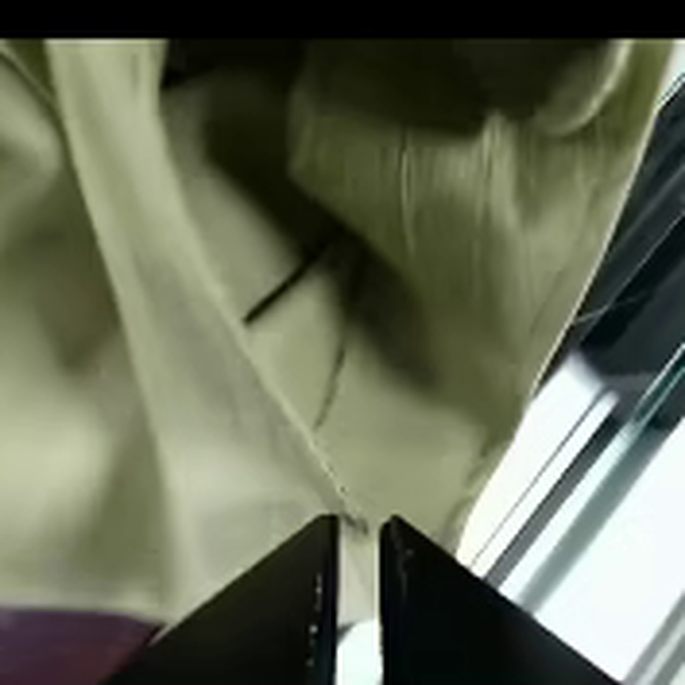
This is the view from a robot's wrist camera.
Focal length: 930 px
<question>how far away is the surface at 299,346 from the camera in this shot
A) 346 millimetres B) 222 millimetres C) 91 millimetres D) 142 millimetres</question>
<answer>B)</answer>
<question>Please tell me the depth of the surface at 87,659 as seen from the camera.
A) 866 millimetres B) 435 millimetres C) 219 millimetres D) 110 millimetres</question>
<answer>C)</answer>
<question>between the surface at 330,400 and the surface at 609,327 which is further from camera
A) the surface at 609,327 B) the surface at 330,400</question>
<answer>A)</answer>
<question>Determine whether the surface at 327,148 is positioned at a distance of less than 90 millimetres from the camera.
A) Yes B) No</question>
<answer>B)</answer>
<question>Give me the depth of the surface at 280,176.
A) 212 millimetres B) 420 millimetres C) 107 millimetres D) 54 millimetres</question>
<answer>A)</answer>
